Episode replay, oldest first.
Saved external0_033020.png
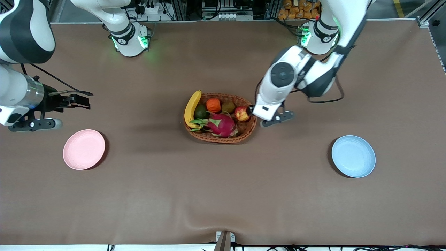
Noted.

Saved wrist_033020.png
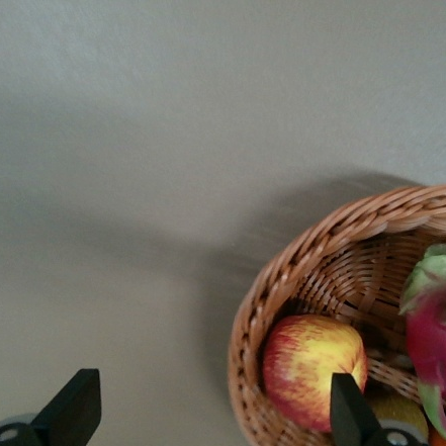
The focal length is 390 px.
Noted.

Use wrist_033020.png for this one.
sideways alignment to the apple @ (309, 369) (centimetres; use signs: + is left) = -5.1
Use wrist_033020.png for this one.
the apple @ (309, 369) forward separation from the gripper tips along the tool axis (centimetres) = 6.7
